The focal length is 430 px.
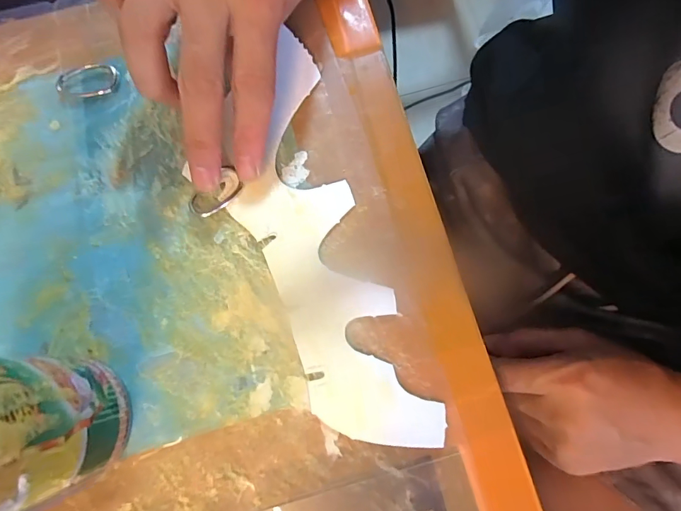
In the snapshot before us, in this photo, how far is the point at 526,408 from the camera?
0.275 metres

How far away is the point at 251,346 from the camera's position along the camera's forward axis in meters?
0.223

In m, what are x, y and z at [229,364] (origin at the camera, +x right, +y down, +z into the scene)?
(-0.057, 0.056, 0.221)

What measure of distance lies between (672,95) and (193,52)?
242 millimetres

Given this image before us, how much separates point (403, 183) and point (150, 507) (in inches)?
8.18

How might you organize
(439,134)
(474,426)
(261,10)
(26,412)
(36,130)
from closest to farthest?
1. (26,412)
2. (261,10)
3. (474,426)
4. (36,130)
5. (439,134)

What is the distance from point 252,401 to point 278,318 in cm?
4.3

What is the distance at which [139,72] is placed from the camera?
7.73 inches

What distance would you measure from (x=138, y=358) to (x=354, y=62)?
0.204 meters

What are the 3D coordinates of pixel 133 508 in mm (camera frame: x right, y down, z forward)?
(-99, 122, 208)

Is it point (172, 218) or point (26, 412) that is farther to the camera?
point (172, 218)

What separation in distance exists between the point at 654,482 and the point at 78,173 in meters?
0.417

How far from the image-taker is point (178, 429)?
215mm

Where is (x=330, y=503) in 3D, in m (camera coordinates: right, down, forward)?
(-0.005, 0.119, 0.207)

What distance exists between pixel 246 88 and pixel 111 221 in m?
0.106

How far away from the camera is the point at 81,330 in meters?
0.225

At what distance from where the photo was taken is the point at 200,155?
210mm

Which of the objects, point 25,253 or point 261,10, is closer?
point 261,10

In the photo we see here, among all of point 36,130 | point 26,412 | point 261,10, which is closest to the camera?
point 26,412

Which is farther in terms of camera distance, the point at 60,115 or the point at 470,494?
the point at 60,115

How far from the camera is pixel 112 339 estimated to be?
8.81 inches

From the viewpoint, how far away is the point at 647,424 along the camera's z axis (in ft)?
0.858

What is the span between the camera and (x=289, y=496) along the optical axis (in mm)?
208
